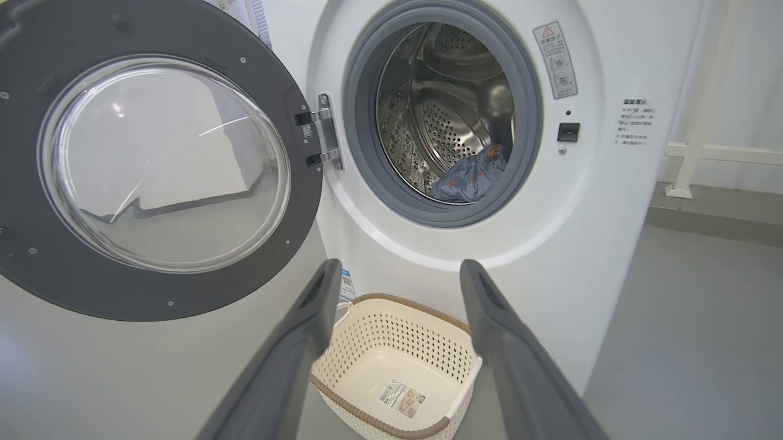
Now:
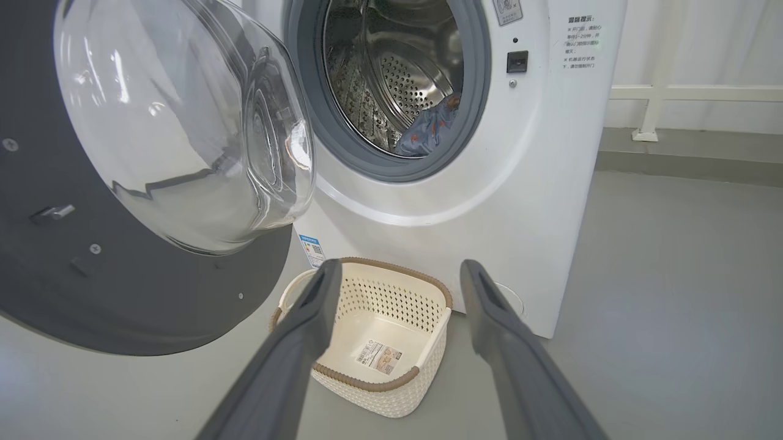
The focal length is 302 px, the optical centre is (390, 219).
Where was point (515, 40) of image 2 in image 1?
[568, 113]
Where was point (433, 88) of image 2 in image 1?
[470, 135]
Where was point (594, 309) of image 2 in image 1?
[627, 370]
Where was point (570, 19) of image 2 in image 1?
[625, 101]
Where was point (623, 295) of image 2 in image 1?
[657, 358]
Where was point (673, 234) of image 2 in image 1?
[709, 296]
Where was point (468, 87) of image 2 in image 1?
[518, 148]
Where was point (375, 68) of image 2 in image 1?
[416, 113]
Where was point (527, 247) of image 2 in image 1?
[566, 304]
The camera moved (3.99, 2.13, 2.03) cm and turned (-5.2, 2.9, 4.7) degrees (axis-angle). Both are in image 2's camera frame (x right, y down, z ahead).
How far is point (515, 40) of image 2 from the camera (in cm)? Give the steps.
In image 1: (568, 113)
Lens distortion: small
With the camera's turn undone = (568, 113) rotated by (5.2, -2.9, -4.7) degrees = (544, 71)
Disparity in y = 71 - 40 = 31 px
Pixels from centre = 71 - 219 = -148 px
Depth = (focal length * move down - pixels from centre * move ahead) / disparity = (302 * 2.13 - (-148) * 2.03) / 31 = (643.26 - (-300.44)) / 31 = 943.7 / 31 = 30.4 cm
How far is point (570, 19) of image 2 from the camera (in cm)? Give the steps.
In image 1: (625, 101)
Lens distortion: small
With the camera's turn undone = (625, 101) rotated by (5.2, -2.9, -4.7) degrees = (599, 55)
Disparity in y = 55 - 19 = 36 px
Pixels from centre = 55 - 219 = -164 px
Depth = (focal length * move down - pixels from centre * move ahead) / disparity = (302 * 2.13 - (-164) * 2.03) / 36 = (643.26 - (-332.92)) / 36 = 976.18 / 36 = 27.1 cm
